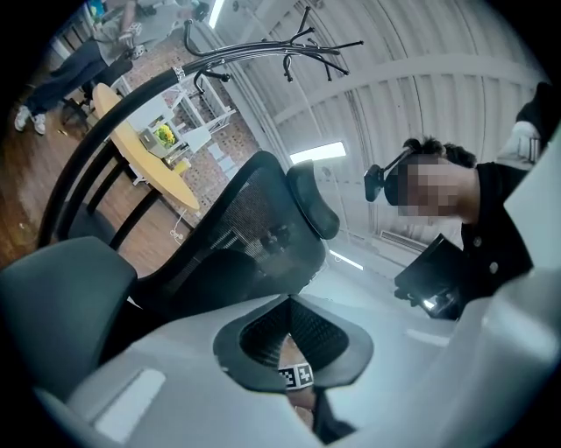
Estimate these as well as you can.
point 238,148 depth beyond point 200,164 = 1.0 ft
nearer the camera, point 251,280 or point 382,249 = point 251,280
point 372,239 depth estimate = 8.2 ft
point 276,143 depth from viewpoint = 8.0 ft
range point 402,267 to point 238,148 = 13.8 ft
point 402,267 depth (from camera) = 7.3 ft
